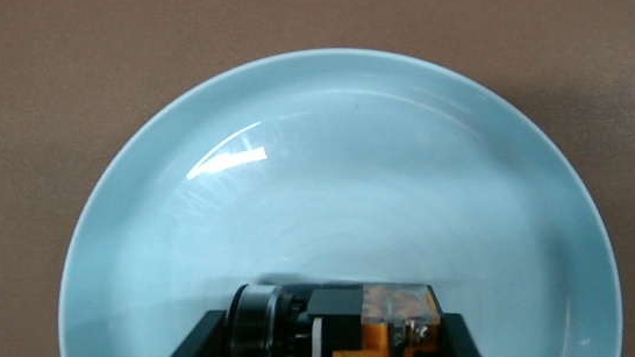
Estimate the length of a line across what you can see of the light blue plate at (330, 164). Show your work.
True span: about 16.9 cm
Edges: (80, 221), (602, 223)
Span in pixels = sqrt((602 - 80)^2 + (223 - 221)^2) = 522 px
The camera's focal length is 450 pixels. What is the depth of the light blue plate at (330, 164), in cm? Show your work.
Distance from the camera = focal length * true span / span in pixels = 450 * 16.9 / 522 = 14.6 cm
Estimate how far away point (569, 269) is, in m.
0.155
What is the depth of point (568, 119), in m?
0.163
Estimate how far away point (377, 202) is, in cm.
15.8
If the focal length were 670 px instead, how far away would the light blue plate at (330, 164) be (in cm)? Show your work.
Distance from the camera = focal length * true span / span in pixels = 670 * 16.9 / 522 = 21.7 cm
